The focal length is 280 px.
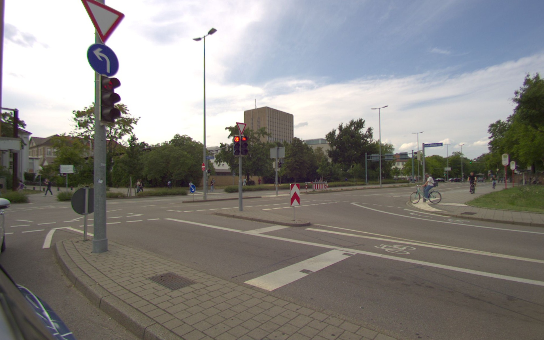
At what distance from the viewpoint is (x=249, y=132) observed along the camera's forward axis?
188 ft

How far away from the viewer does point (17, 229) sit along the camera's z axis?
8.63 meters

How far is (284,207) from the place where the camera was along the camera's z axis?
14929mm

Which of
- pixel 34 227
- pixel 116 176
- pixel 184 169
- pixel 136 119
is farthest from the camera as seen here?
pixel 136 119

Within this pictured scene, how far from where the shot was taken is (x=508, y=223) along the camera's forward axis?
10694 millimetres

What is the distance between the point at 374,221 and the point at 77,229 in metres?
9.99

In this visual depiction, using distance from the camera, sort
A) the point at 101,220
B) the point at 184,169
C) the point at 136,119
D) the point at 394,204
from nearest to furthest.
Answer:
the point at 101,220 → the point at 394,204 → the point at 184,169 → the point at 136,119

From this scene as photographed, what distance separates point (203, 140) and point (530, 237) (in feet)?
60.8

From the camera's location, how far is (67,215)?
12.8 m

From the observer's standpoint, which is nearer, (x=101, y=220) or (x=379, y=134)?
(x=101, y=220)

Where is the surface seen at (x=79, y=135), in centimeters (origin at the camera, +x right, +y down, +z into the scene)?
(-3555, -619, 5341)

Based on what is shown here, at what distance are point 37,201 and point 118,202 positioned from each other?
10315 millimetres

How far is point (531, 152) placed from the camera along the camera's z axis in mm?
46849

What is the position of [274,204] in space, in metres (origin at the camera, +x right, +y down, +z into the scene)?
(0.42, 2.12, 17.61)

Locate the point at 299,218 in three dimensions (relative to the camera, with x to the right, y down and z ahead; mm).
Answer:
(1272, 1912, 11345)

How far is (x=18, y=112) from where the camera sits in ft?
126

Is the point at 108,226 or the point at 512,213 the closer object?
the point at 108,226

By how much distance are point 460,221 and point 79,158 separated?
66.6m

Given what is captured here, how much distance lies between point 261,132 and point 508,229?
157 feet

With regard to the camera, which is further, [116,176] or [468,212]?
[116,176]

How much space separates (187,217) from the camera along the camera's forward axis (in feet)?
36.2

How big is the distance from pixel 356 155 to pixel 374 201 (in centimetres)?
6424

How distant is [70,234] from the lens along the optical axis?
7682 millimetres
